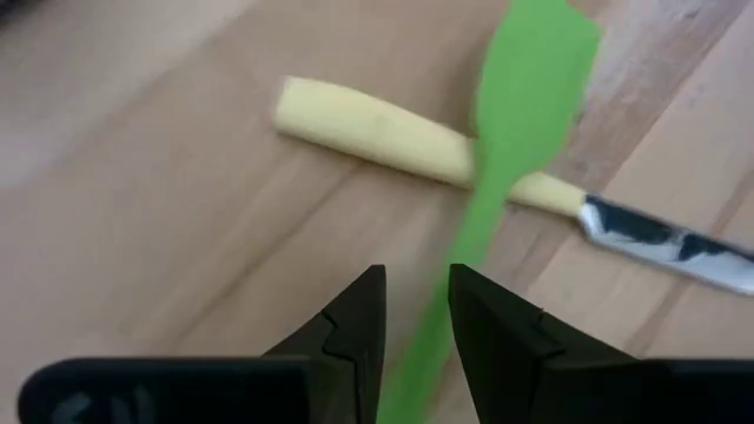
Query: In which lateral direction, left or right, does the pale-handled knife at (328, 113) sit relative to the gripper? Tell me briefly.
Result: From what I can see, left.
Query: in my own camera frame should I move up or down so I'm pointing straight at the pale-handled knife at (328, 113)
Answer in a sentence.
Result: Shift up.
